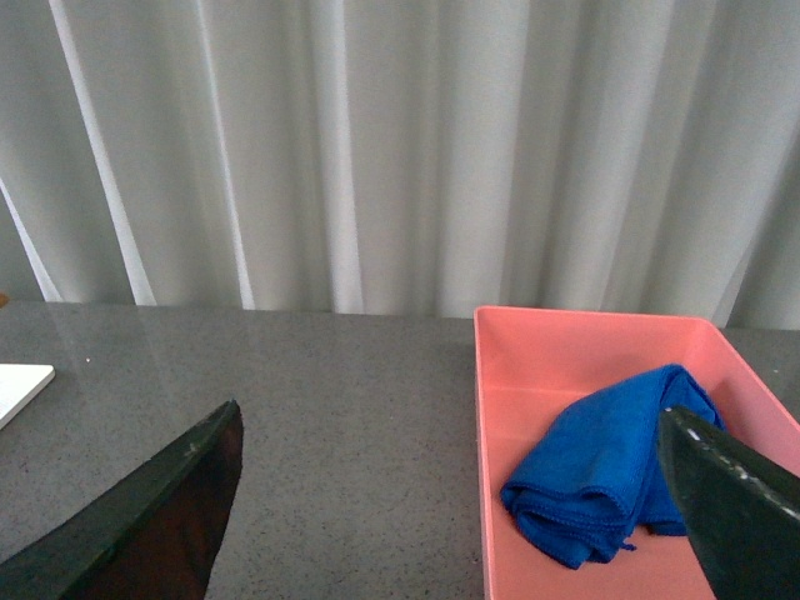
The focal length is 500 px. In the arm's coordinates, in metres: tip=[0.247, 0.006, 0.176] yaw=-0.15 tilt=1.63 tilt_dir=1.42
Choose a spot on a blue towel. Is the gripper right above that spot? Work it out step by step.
Blue towel: at (606, 469)
Spot straight below the gripper: below the picture
Error right in the picture ≈ 0.144 m
Error up in the picture ≈ 0.201 m
Picture right, in the arm's axes = (cos(yaw), sin(yaw)) = (cos(-0.15), sin(-0.15)) = (0.989, -0.149)
Picture up, in the arm's axes = (-sin(yaw), cos(yaw)) = (0.149, 0.989)
Move = error right × picture right + error up × picture up = 0.144 × (0.989, -0.149) + 0.201 × (0.149, 0.989) = (0.172, 0.177) m
Target = tip + move = (0.247, 0.006) + (0.172, 0.177) = (0.419, 0.183) m
Length of the move = √(0.172² + 0.177²) = 0.247 m
Lined up (within 0.02 m)? 0.247 ≥ 0.02, so no
